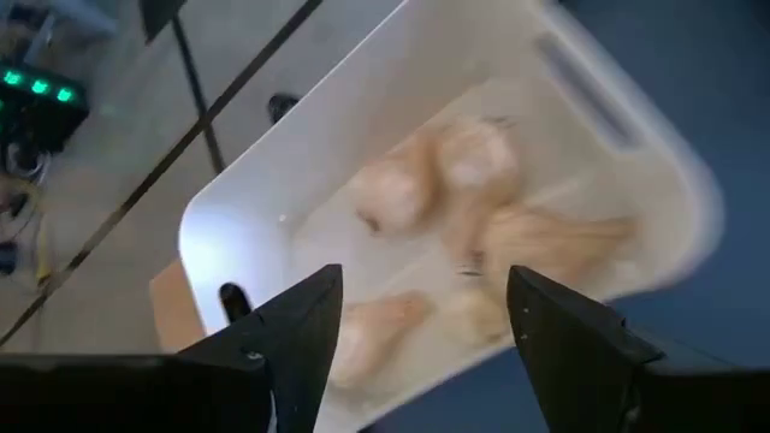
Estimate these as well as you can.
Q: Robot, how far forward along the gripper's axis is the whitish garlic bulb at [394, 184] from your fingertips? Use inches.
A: 3.8in
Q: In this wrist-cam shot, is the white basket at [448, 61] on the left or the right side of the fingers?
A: right
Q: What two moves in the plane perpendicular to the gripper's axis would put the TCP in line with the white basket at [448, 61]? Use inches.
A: right by 0.8in, up by 2.5in
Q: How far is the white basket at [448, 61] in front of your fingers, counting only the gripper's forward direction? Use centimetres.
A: 11.5cm
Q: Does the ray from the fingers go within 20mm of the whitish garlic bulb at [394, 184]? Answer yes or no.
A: yes
